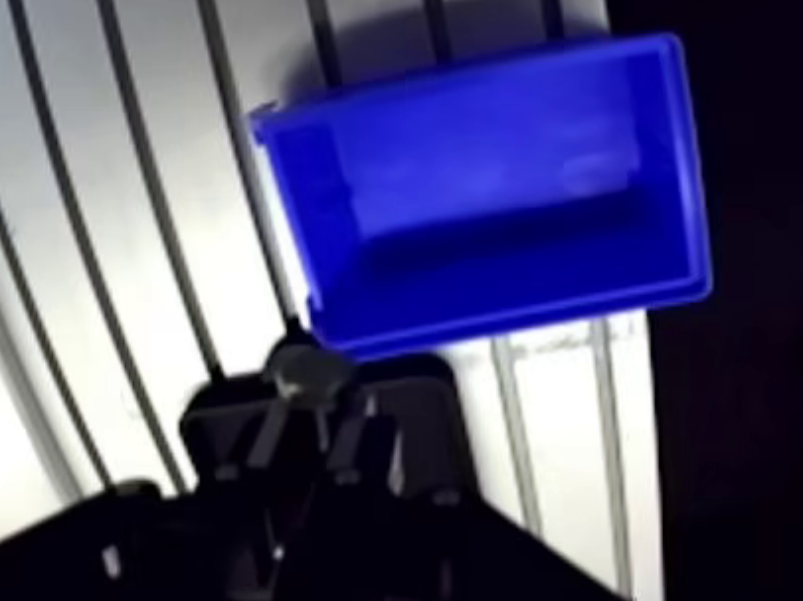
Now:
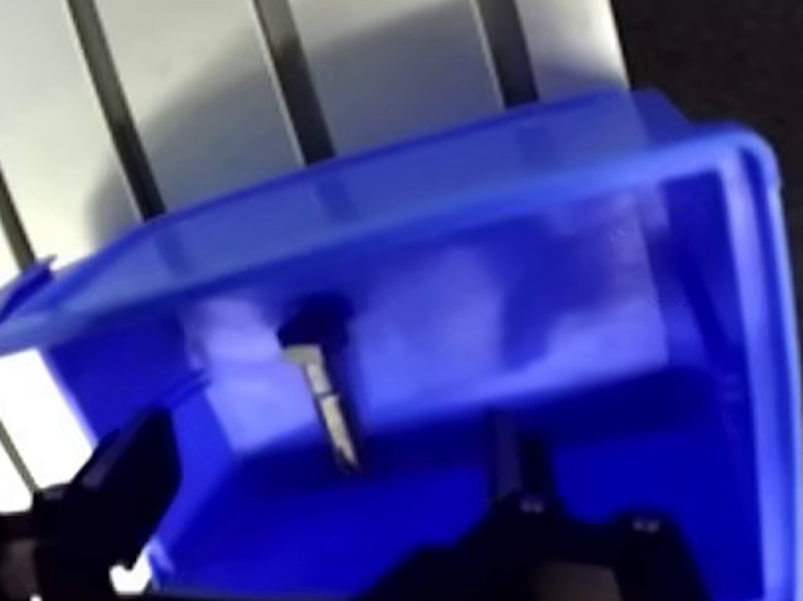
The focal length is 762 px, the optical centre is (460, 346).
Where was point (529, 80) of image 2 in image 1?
[560, 26]
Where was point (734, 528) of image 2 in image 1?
[670, 251]
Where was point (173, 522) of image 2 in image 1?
[328, 272]
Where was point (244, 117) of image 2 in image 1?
[402, 32]
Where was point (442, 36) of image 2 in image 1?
[515, 1]
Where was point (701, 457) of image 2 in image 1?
[648, 231]
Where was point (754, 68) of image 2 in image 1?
hidden
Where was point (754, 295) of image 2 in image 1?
[675, 101]
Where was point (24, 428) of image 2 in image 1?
[194, 234]
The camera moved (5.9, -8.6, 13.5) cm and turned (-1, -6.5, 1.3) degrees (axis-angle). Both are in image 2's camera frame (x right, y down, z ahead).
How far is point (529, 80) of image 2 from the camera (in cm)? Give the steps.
Match in image 1: (560, 26)
Lens distortion: too large to triangulate
Estimated depth ≈ 16.6 cm
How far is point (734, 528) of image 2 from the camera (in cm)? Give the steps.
Match in image 1: (670, 251)
Lens distortion: too large to triangulate
Estimated depth ≈ 15.5 cm
